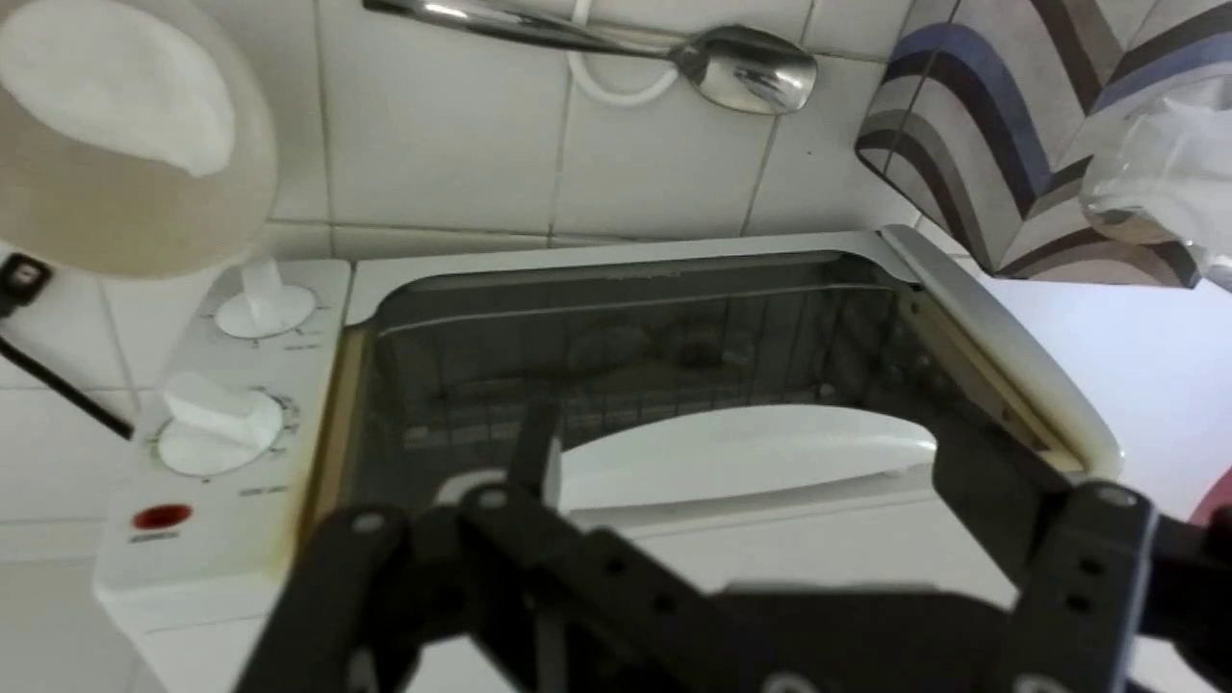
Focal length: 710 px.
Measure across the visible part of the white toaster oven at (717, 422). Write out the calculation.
Real size ≈ 35.4 cm
Edge pixels: (115, 494), (1070, 380)
Size in pixels = √((1070 − 115)² + (494 − 380)²) = 962 px
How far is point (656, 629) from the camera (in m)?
0.080
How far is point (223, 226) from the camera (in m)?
0.303
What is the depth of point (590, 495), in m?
0.224
